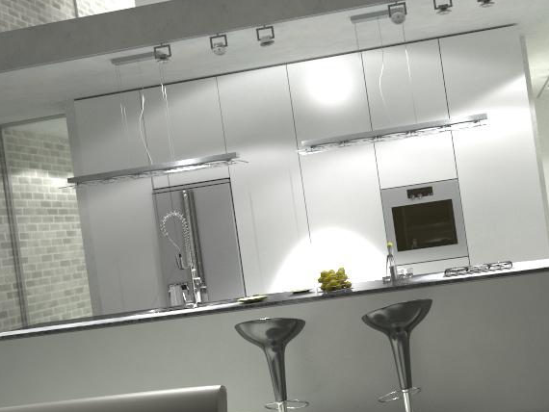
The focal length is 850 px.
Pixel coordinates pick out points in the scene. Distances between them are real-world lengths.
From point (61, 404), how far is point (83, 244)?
3.91 meters

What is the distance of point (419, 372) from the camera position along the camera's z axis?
5699 mm

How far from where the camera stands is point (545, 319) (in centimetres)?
551

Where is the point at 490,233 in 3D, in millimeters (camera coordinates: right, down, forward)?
(1911, 243, 7438)

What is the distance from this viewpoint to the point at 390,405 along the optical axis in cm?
574

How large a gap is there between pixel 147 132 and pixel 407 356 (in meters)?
3.91

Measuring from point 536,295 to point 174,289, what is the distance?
377 centimetres

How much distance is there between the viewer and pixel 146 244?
8.17m

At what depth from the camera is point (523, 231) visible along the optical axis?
7374 millimetres

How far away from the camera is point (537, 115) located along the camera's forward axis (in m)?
12.8

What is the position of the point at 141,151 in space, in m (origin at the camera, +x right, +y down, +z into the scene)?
(-1.25, -0.51, 8.19)

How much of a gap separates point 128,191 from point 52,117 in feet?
4.92

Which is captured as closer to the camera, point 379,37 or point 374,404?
point 374,404

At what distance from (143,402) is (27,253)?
5.18 metres

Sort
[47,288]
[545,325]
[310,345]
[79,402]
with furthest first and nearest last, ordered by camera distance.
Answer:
1. [47,288]
2. [310,345]
3. [545,325]
4. [79,402]

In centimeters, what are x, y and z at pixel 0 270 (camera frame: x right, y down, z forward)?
(-278, 67, 892)

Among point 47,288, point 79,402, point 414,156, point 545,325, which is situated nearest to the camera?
point 79,402

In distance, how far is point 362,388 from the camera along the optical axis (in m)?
5.79

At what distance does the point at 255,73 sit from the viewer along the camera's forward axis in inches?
312

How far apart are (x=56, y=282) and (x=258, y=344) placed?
14.0 ft

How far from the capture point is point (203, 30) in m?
6.48

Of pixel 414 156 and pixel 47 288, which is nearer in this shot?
pixel 414 156
